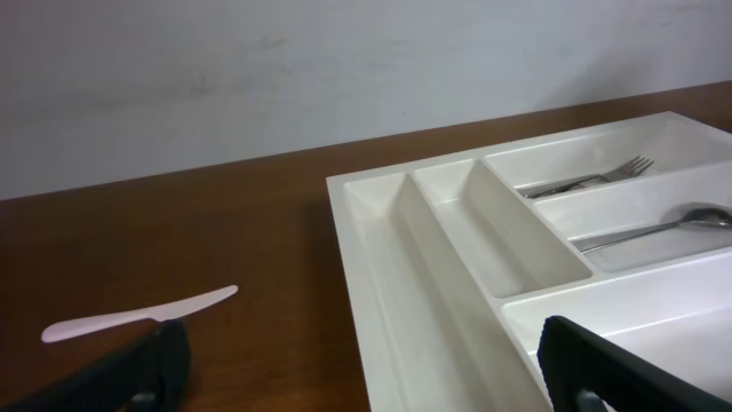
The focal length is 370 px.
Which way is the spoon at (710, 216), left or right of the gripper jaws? right
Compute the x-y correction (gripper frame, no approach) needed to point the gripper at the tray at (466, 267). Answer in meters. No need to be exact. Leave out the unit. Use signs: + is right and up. (0.07, -0.09)
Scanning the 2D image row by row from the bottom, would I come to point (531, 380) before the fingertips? yes
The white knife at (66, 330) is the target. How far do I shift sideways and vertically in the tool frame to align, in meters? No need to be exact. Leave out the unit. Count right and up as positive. (-0.28, -0.18)
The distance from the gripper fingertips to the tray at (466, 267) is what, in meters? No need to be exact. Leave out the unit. 0.20
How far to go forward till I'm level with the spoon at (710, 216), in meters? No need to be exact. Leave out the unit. 0.24
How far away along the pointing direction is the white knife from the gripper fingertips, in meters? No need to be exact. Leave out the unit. 0.18
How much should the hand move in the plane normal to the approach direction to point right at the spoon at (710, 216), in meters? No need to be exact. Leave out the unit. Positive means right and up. (0.32, -0.09)
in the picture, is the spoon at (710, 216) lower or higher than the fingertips higher
